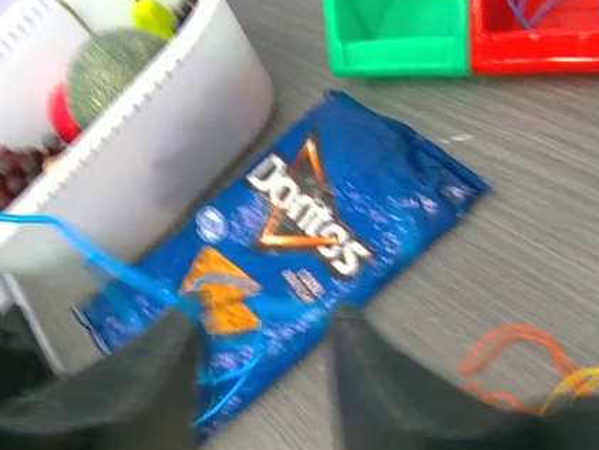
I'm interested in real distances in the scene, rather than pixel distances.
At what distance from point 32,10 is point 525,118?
1.619ft

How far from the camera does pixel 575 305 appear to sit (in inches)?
13.47

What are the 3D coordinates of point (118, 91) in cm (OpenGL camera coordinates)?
(-16.0, 11.8, -49.0)

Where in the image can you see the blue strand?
(22, 218)

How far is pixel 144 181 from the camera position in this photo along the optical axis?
458mm

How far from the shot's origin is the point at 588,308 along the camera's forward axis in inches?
13.32

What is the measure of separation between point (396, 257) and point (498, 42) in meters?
0.170

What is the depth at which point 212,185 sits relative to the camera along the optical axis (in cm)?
52.2

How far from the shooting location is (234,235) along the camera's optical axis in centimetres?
45.8

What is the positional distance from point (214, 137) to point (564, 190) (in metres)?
0.276

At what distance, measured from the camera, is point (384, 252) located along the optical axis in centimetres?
39.1

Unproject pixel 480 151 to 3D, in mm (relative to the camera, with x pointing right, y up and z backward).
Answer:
(134, 54, -422)

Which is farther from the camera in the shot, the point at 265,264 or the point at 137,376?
the point at 265,264

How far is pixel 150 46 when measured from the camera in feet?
1.673

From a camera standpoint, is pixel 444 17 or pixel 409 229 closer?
pixel 409 229

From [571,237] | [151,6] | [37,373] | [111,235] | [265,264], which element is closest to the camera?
[571,237]

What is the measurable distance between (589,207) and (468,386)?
0.140m

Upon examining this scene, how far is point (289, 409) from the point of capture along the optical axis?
1.289ft
